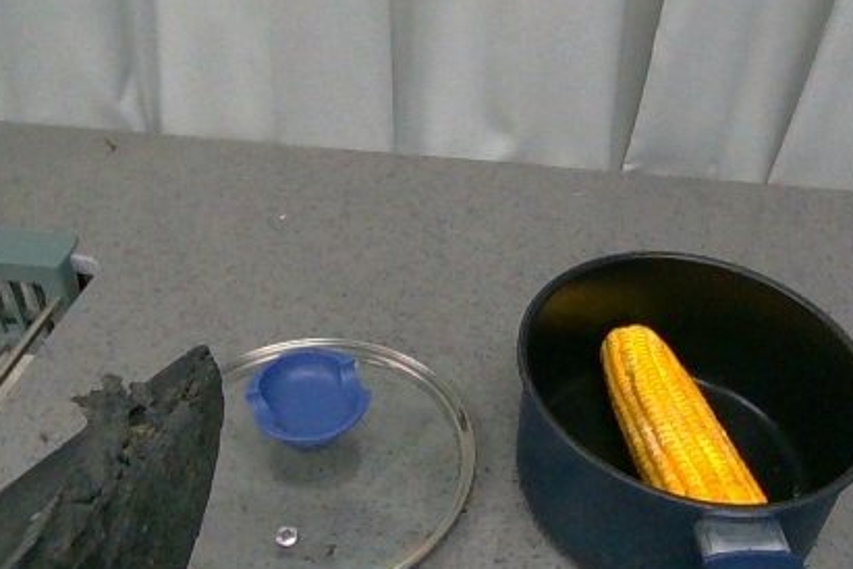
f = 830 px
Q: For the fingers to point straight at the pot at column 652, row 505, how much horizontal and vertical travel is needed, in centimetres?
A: Right 5.8 centimetres / down 19.7 centimetres.
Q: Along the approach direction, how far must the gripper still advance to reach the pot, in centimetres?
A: 15.4 centimetres.
